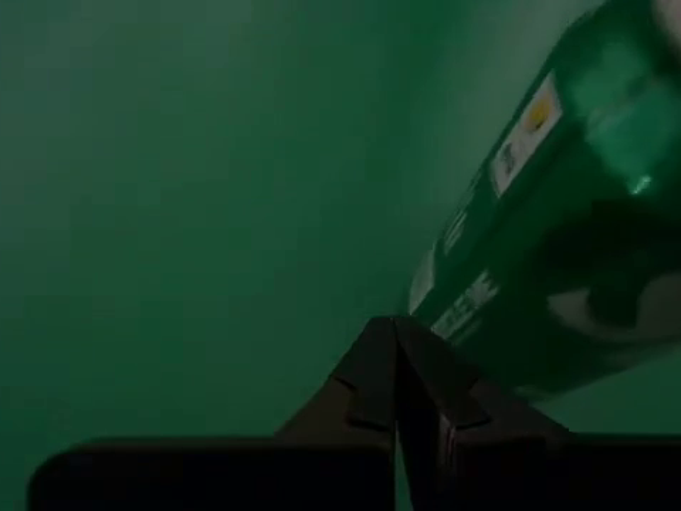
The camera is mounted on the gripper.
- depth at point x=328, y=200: 7.5 inches.
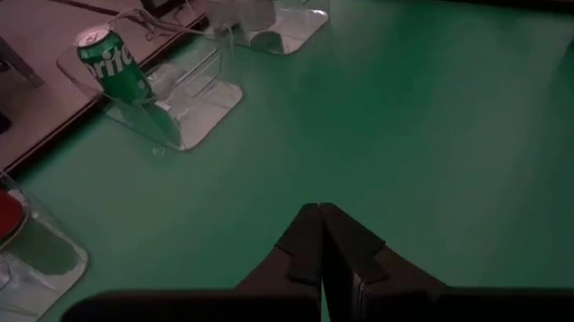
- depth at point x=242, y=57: 23.2 inches.
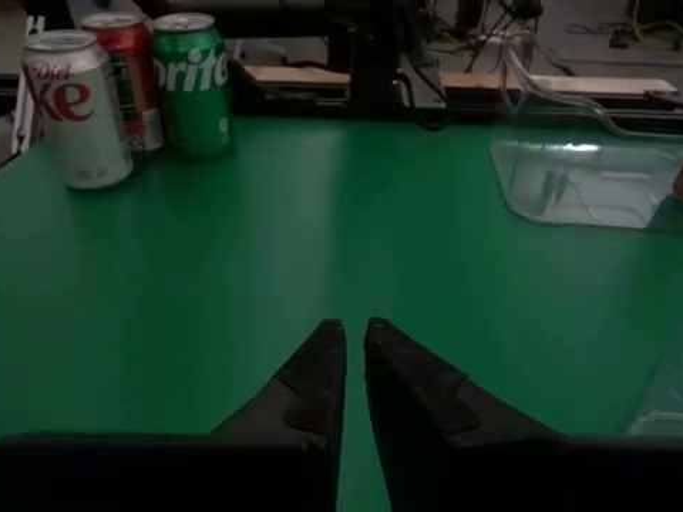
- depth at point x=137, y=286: 12.3 inches.
